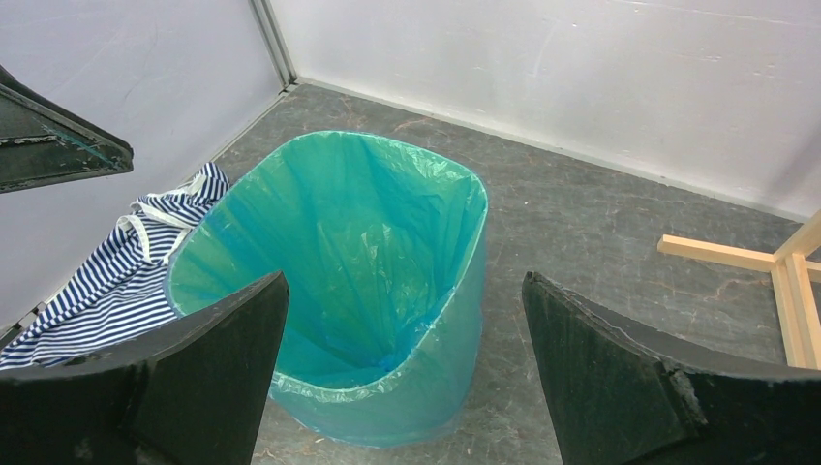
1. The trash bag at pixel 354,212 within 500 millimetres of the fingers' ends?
yep
